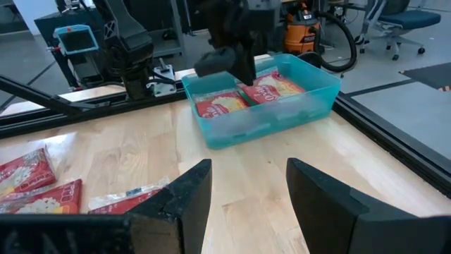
Operator question: how far should I jog the arm left/right and up/down to center on the red popcorn packet seen at <27, 173>?
left: 0.320 meters, then down: 0.133 meters
how far till the fingertips are even with the red popcorn packet seen at <27, 173>
0.205 meters
